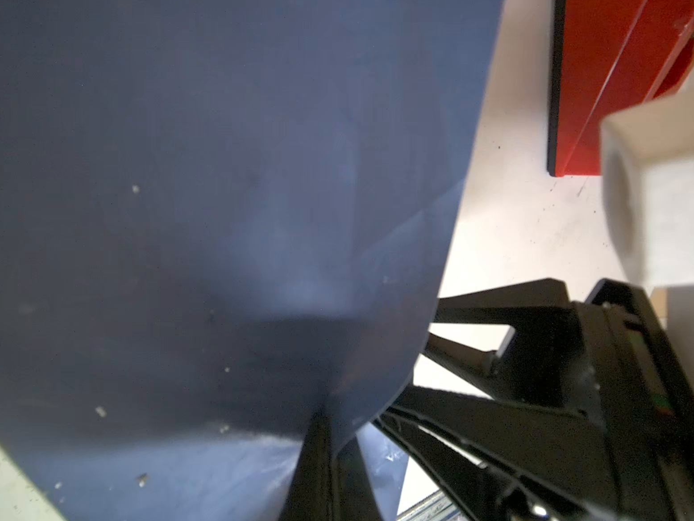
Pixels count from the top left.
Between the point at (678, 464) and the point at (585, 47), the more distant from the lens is the point at (585, 47).
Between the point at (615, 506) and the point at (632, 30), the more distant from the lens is the point at (632, 30).
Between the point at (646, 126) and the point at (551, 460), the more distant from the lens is the point at (551, 460).
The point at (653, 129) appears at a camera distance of 0.065 meters.
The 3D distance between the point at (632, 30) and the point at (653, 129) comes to 0.177 meters.
